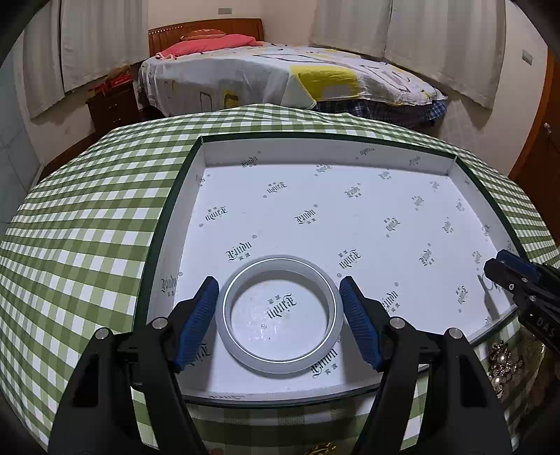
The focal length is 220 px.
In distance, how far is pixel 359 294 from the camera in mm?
93

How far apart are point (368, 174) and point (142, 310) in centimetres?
23.3

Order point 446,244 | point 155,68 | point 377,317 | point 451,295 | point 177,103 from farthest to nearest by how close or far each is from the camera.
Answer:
point 155,68
point 177,103
point 446,244
point 451,295
point 377,317

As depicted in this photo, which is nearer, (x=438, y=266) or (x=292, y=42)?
(x=438, y=266)

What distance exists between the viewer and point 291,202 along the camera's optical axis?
18.2 centimetres

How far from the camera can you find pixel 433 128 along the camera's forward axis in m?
1.208

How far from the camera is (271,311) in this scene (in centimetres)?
12.1

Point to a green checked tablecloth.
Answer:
(88,228)

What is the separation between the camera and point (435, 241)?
16.1 centimetres

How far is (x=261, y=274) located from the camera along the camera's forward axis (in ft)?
0.440

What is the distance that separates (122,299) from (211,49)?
6.540 feet

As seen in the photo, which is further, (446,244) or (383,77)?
(383,77)

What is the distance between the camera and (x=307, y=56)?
622 mm

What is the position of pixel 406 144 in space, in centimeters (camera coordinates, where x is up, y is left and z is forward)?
(9.7, -15.0, 21.2)

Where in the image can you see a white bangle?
[279,313]

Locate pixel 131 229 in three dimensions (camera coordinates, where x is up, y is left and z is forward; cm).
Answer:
(-0.3, 13.2, 15.8)

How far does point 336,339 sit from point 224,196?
5.66 inches

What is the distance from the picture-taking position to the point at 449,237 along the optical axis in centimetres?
16.4

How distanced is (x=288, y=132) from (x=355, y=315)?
0.178 metres

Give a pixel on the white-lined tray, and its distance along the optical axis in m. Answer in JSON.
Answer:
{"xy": [350, 210], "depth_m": 0.179}
